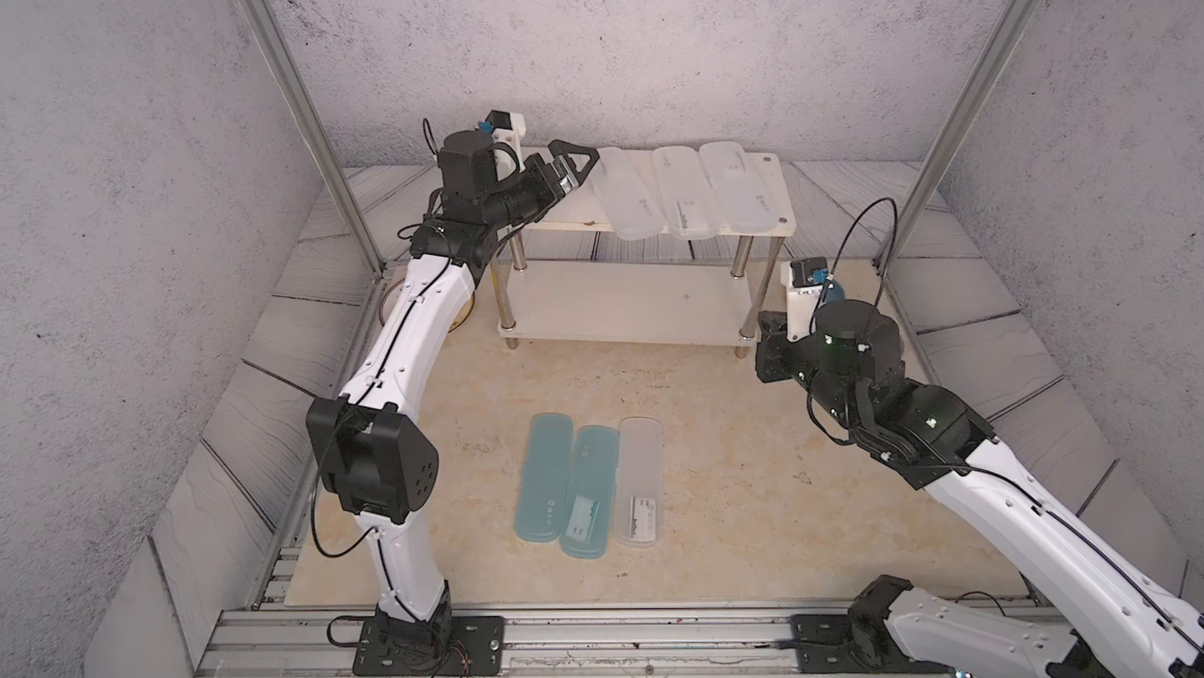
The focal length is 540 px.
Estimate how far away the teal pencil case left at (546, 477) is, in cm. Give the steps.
True size ~ 22.6 cm
Opposite edges: (537, 543), (554, 411)
Size in pixels = sqrt((554 - 537)**2 + (543 - 411)**2) = 133 px
Depth = focal length * true size / size in pixels = 540 * 22.6 / 133 = 91.8 cm
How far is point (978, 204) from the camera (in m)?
0.971
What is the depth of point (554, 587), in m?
0.805
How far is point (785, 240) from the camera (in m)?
0.837
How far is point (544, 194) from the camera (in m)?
0.697
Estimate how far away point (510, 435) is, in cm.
96.2
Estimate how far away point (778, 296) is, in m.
1.166
